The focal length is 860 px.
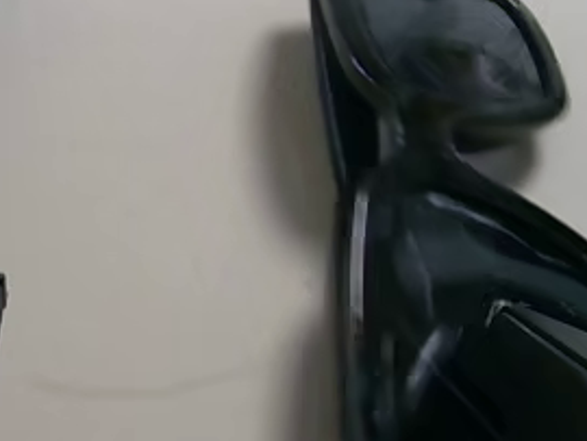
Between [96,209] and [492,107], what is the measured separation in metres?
0.081

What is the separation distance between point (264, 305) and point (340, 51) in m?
0.055

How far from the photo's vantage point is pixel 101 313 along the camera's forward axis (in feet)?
0.507

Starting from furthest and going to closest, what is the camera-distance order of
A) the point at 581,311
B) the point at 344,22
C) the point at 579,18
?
the point at 579,18
the point at 344,22
the point at 581,311

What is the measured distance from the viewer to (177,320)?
15.5 cm

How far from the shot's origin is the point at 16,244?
164mm

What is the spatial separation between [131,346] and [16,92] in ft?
0.255

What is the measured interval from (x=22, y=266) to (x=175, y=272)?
30 mm

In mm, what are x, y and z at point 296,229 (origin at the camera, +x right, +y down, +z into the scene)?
(0, 2, 173)

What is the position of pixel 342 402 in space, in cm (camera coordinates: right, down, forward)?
(0.8, 3.0, 14.2)

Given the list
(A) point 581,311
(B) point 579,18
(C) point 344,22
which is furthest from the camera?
(B) point 579,18

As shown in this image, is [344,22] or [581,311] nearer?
[581,311]

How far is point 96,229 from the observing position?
0.553 feet

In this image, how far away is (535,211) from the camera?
158mm

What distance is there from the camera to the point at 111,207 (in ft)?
0.567

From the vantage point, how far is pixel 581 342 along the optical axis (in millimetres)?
111

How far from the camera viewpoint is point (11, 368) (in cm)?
14.5

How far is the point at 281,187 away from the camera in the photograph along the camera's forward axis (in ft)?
0.593

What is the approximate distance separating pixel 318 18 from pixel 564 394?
11.0 centimetres

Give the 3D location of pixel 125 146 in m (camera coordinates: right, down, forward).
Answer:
(-0.037, -0.016, 0.185)

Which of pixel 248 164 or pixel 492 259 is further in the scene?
pixel 248 164

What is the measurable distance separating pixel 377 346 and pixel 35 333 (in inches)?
2.42

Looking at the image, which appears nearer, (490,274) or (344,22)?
(490,274)
